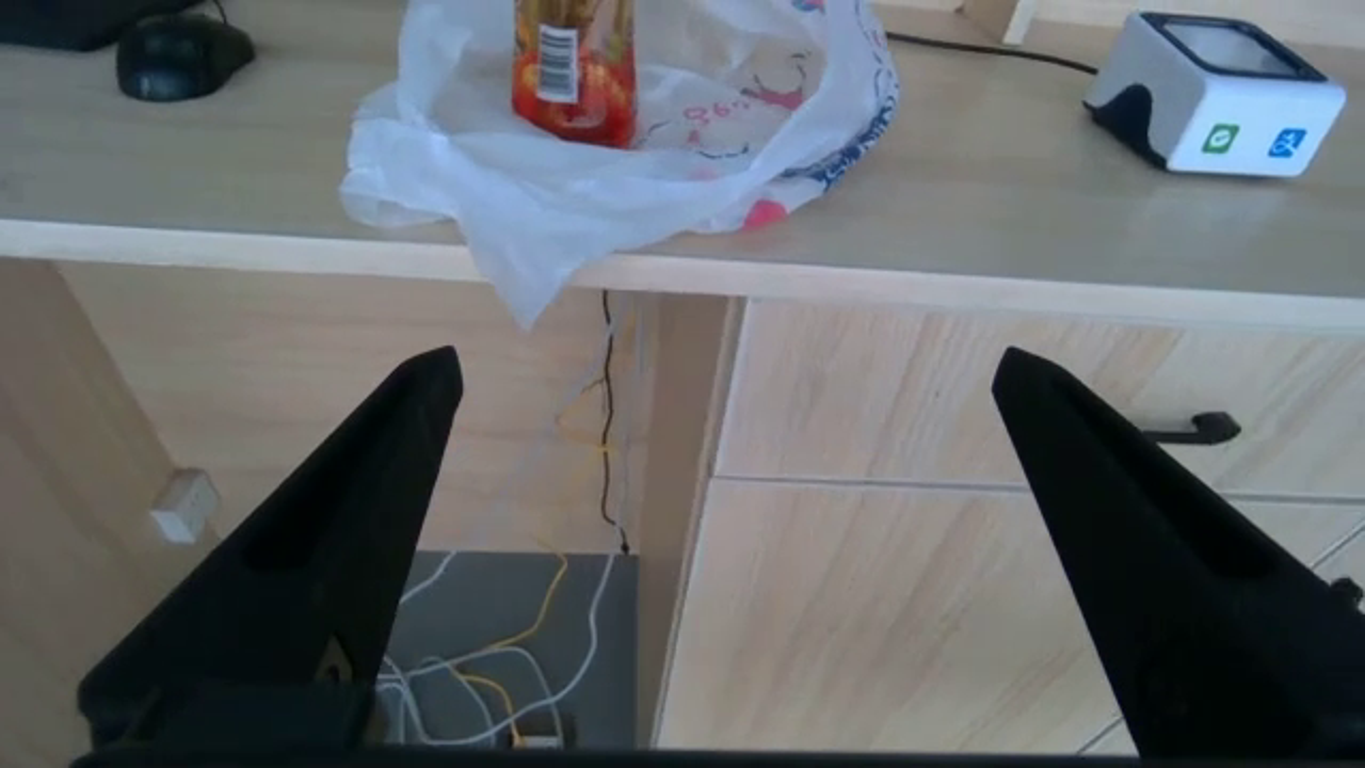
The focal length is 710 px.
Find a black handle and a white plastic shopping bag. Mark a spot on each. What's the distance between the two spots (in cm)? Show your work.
Black handle: pixel (1216, 425), depth ≈ 41.1 cm
White plastic shopping bag: pixel (771, 84), depth ≈ 46.1 cm
Difference across the image ≈ 33.9 cm
Depth difference = 46.1 - 41.1 = 5.0 cm
Distance = √(difference across the image² + depth difference²) = √(33.9² + 5.0²) = 34.3 cm
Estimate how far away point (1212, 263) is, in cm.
37.2
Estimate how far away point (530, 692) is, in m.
1.119
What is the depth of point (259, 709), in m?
0.063
